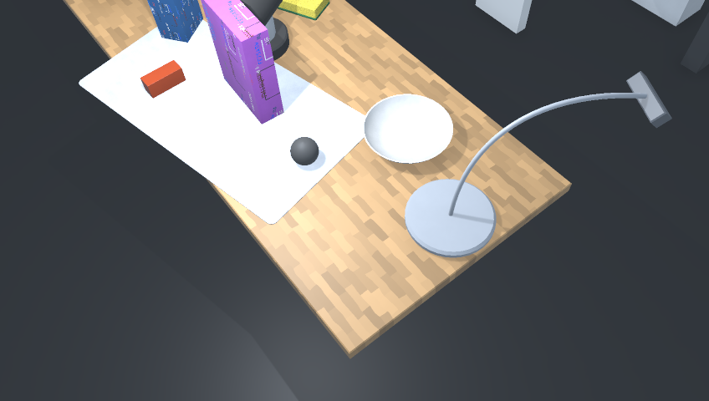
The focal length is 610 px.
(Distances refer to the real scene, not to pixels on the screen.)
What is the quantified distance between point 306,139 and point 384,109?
188 millimetres

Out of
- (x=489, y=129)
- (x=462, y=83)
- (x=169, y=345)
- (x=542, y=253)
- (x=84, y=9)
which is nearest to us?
(x=489, y=129)

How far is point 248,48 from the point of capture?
1113 millimetres

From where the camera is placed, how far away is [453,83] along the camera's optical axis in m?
2.311

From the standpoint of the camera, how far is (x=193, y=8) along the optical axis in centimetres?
142.1

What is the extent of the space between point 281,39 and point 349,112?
0.250 meters

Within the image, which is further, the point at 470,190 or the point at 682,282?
the point at 682,282

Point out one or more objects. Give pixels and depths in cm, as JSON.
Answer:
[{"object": "bowl", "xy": [407, 129], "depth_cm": 125.4}, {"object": "block", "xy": [163, 78], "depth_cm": 131.7}, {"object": "ball", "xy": [304, 150], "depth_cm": 117.0}, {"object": "box", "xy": [245, 56], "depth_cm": 112.1}]

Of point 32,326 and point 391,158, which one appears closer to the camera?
point 391,158

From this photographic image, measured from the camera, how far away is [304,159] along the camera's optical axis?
117.7 centimetres

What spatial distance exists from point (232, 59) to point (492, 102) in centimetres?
129.1

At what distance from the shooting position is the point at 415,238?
1.097 metres

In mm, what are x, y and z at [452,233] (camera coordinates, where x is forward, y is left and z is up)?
(1095, -178, -60)

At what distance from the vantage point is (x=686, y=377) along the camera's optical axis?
1.663 metres

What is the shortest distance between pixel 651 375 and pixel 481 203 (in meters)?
0.927

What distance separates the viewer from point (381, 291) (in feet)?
3.463

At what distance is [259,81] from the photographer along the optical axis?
118.7 cm

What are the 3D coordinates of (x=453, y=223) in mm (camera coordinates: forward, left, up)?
(1107, -181, -42)
